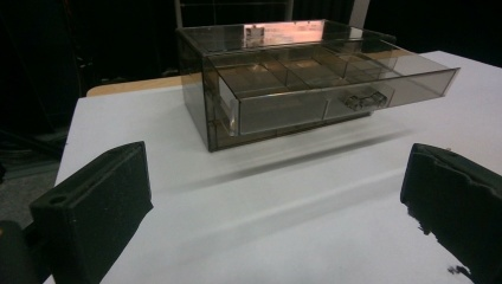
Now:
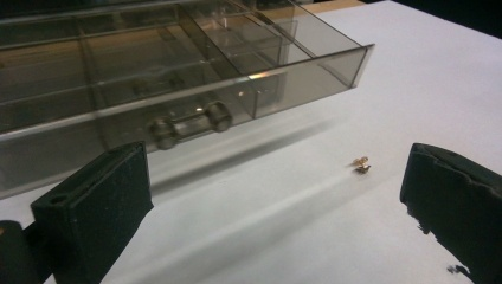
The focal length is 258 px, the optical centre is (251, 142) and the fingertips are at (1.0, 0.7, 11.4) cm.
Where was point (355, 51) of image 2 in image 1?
[445, 71]
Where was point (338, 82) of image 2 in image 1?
[430, 92]
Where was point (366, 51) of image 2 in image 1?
[455, 71]
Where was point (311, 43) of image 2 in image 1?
[406, 70]
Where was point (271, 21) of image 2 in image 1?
[374, 58]
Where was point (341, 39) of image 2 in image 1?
[433, 65]
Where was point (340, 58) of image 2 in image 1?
[432, 76]
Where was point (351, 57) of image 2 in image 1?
[441, 75]
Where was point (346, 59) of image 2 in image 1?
[437, 77]
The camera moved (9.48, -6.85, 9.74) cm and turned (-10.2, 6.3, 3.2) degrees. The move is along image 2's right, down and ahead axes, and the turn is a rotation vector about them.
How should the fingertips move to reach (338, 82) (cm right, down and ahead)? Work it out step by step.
In image 1: (430, 92)
Lens distortion: too large to triangulate
Depth ≈ 15.6 cm
Right of the camera = (x - centre x) * depth / focal length = (338 - 251) * 15.6 / 258 = 5.3 cm
Down from the camera = (y - centre y) * depth / focal length = (82 - 142) * 15.6 / 258 = -3.6 cm
Offset = (right, down, depth) - fingertips = (5.3, -3.6, 15.6) - (1.0, 0.7, 11.4) = (4.3, -4.3, 4.2) cm
Between the fingers? no
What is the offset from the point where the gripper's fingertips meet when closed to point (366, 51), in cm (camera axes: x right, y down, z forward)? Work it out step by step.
In image 1: (455, 71)
Lens distortion: small
With the camera's turn undone = (455, 71) rotated by (10.2, -6.3, -3.2) degrees = (419, 16)
Disparity in x = 419 - 366 = 53 px
Pixels from centre = 419 - 251 = 168 px
Depth = (focal length * move right - pixels from centre * move ahead) / disparity = (258 * 9.48 - 168 * 9.74) / 53 = (2445.84 - 1636.32) / 53 = 809.52 / 53 = 15.3 cm
Right of the camera = (x - centre x) * depth / focal length = (366 - 251) * 15.3 / 258 = 6.8 cm
Down from the camera = (y - centre y) * depth / focal length = (51 - 142) * 15.3 / 258 = -5.4 cm
Offset = (right, down, depth) - fingertips = (6.8, -5.4, 15.3) - (1.0, 0.7, 11.4) = (5.8, -6.1, 3.9) cm
Between the fingers? no
